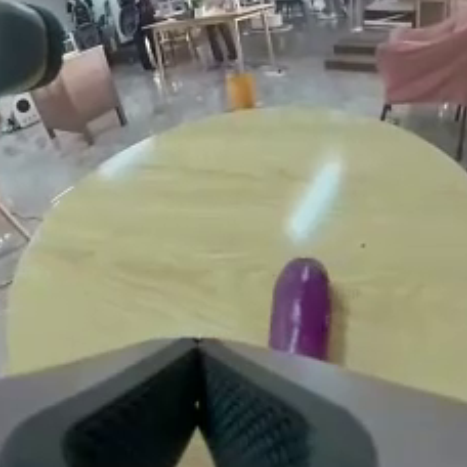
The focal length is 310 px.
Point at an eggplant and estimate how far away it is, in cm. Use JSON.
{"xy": [302, 302], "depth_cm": 22.6}
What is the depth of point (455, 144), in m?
1.554
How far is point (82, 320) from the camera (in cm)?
28.9
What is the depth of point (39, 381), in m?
0.069
